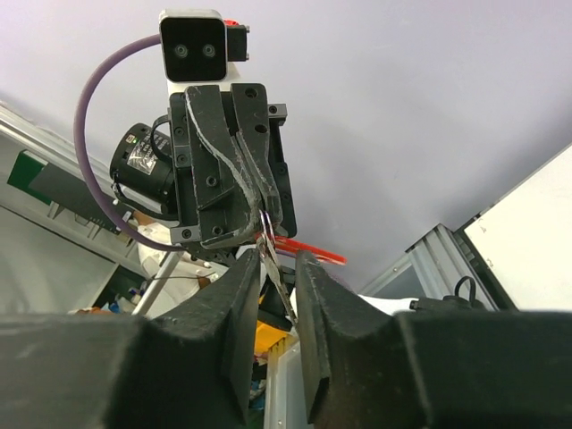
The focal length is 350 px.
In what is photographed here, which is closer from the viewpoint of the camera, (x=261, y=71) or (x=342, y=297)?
(x=342, y=297)

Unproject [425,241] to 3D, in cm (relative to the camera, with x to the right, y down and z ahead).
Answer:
(28.4, 5.7, 70.3)

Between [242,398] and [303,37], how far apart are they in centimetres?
52.2

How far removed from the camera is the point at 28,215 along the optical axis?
2.588 m

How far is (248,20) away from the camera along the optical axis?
491mm

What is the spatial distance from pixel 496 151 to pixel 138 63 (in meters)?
0.601

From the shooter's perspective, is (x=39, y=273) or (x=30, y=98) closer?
(x=30, y=98)

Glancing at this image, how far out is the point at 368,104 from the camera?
0.557 meters

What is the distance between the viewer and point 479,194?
64.8 centimetres

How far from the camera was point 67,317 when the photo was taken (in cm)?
3.4

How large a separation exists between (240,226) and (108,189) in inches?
20.75

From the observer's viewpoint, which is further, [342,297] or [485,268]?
[485,268]

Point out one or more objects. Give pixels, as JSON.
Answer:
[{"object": "red-headed key", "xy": [306, 248]}, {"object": "keyring", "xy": [266, 228]}]

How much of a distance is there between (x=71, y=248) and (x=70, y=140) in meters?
2.554

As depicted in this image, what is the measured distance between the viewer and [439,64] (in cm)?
52.9

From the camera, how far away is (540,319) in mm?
34

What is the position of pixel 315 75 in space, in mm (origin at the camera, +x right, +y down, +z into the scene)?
(48, -209, 533)

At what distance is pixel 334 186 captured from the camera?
643 millimetres
